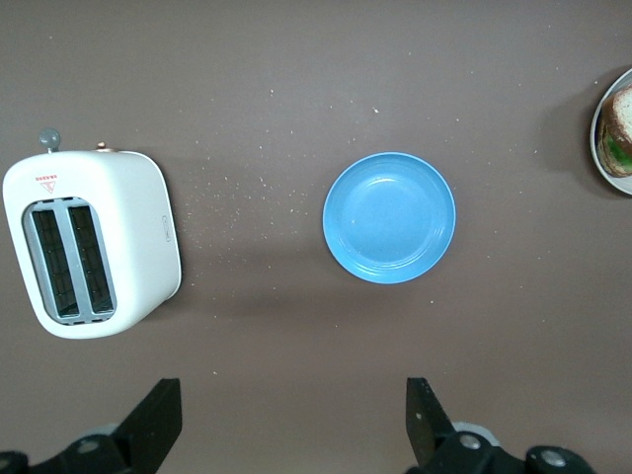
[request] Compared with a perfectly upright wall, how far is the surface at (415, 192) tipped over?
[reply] approximately 84 deg
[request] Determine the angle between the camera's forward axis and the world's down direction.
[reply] approximately 10 deg
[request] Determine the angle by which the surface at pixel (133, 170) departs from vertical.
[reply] approximately 0 deg
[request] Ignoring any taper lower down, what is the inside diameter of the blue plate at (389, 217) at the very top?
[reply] approximately 0.19 m
